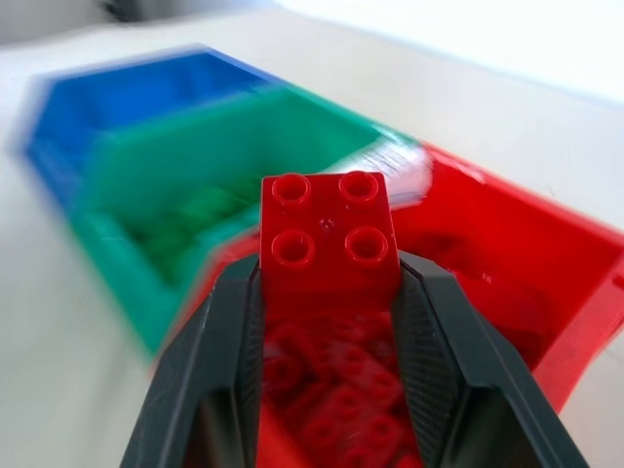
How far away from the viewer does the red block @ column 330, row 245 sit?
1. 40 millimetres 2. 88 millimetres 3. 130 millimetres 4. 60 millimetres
2.

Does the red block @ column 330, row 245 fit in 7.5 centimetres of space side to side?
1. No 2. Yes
2.

